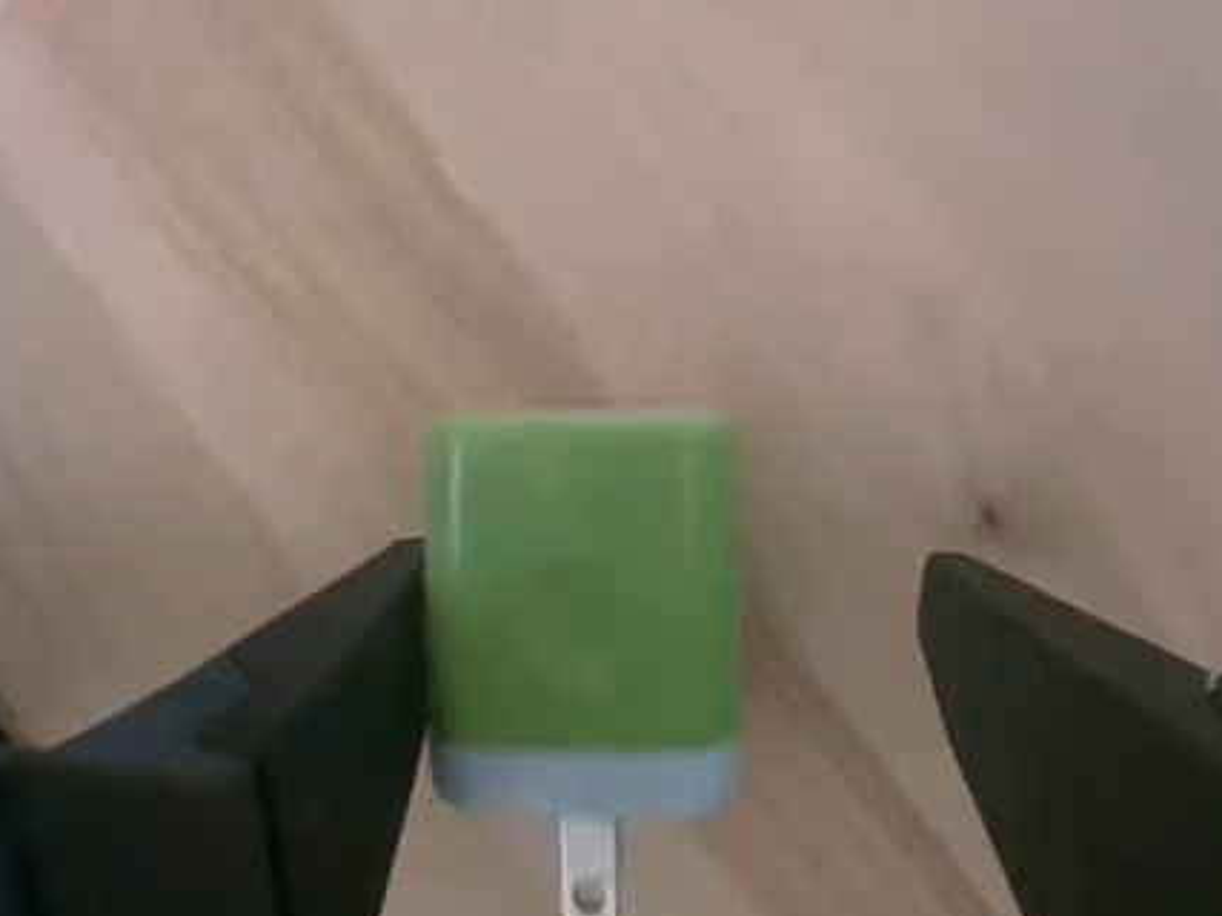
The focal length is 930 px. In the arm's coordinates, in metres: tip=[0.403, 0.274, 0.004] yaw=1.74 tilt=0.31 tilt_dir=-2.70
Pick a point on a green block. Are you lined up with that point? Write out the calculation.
Green block: at (579, 588)
Spot straight below the gripper: (700, 599)
Offset right in the image: about -0.012 m
Offset up in the image: about 0.007 m
Image right, in the arm's axes = (cos(yaw), sin(yaw)) = (cos(1.74), sin(1.74)) = (-0.168, 0.986)
Image up, in the arm's axes = (-sin(yaw), cos(yaw)) = (-0.986, -0.168)
Move = offset right * image right + offset up * image up = -0.012 * (-0.168, 0.986) + 0.007 * (-0.986, -0.168) = (-0.005, -0.013) m
Goal = tip + move = (0.403, 0.274) + (-0.005, -0.013) = (0.398, 0.261) m
Distance to move = sqrt((-0.005)^2 + (-0.013)^2) = 0.014 m
Lined up (within 0.02 m)? 0.014 < 0.02, so yes
